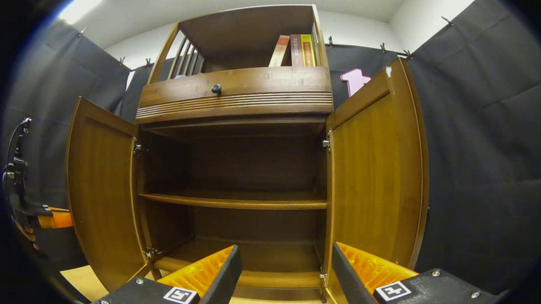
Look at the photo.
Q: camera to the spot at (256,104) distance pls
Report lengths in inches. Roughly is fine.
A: 18 inches
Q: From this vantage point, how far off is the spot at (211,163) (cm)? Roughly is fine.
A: 86 centimetres
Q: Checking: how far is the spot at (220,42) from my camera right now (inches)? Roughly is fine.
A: 32 inches
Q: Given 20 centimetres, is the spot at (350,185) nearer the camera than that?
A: nope
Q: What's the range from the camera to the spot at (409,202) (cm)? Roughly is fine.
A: 15 centimetres
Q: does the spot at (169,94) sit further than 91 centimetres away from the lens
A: nope
